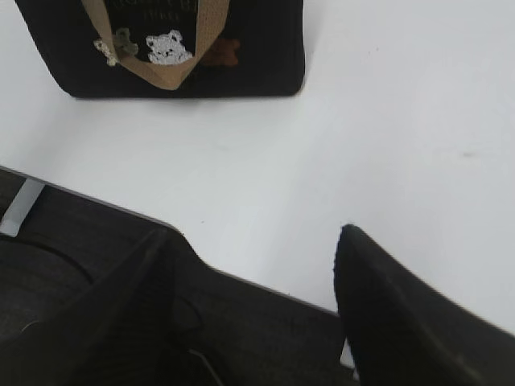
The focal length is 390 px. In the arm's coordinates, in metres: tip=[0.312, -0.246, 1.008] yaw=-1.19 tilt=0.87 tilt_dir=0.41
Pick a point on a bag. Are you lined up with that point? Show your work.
Bag: pixel (257, 65)
Where the gripper would land, going straight down: (260, 354)
Gap right in the image ≈ 0.002 m
Gap up in the image ≈ 0.225 m
Image right, in the arm's axes = (cos(yaw), sin(yaw)) = (cos(-1.19), sin(-1.19)) = (0.372, -0.928)
Image up, in the arm's axes = (-sin(yaw), cos(yaw)) = (0.928, 0.372)
Move = gap right × image right + gap up × image up = 0.002 × (0.372, -0.928) + 0.225 × (0.928, 0.372) = (0.210, 0.082) m
Target = tip + move = (0.312, -0.246) + (0.210, 0.082) = (0.522, -0.164) m
Length of the move = √(0.210² + 0.082²) = 0.225 m
Lined up (within 0.02 m)? 0.225 ≥ 0.02, so no
